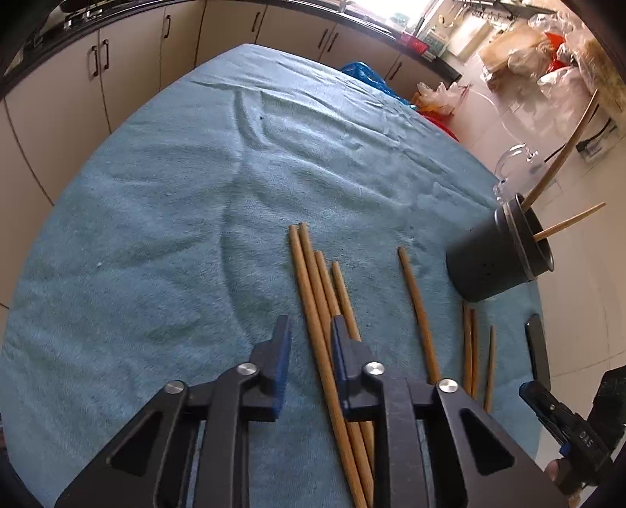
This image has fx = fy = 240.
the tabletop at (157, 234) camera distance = 5.1 inches
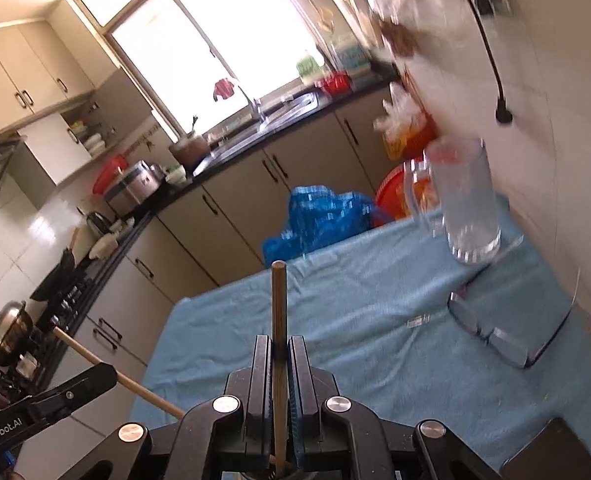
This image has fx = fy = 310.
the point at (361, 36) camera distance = 49.7 inches
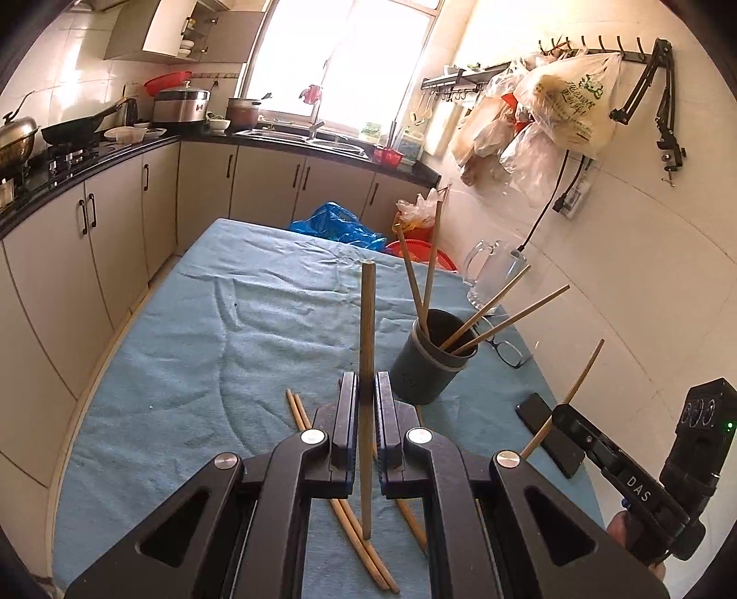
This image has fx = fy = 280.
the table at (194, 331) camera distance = 12.4 inches
